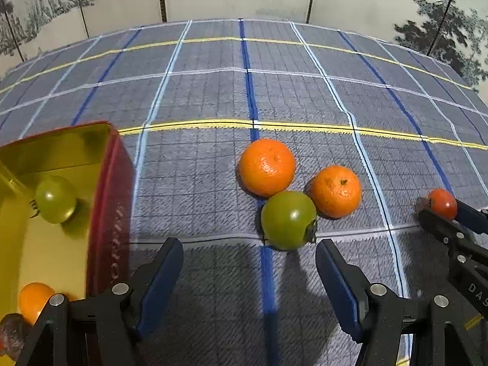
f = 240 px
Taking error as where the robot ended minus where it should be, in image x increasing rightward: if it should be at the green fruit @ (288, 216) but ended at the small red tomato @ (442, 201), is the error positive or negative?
Positive.
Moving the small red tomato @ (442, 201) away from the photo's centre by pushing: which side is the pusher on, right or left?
Left.
